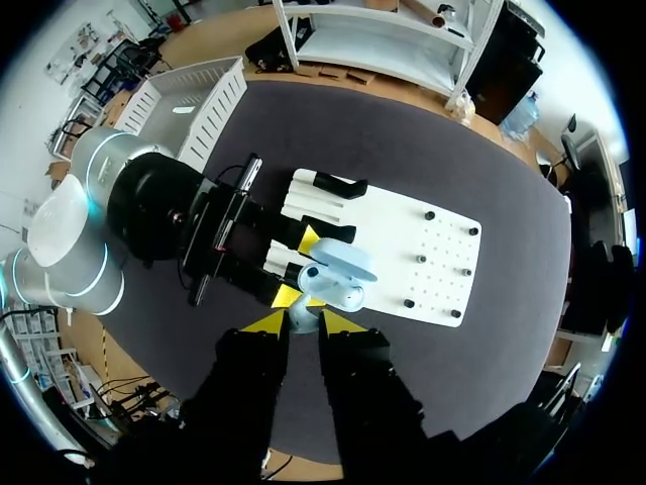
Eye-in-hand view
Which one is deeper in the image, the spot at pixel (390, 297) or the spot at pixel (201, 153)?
The spot at pixel (201, 153)
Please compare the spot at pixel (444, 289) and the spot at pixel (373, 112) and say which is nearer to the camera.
The spot at pixel (444, 289)
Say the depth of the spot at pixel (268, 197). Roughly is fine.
0.30 m
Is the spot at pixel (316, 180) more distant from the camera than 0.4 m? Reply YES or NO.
NO
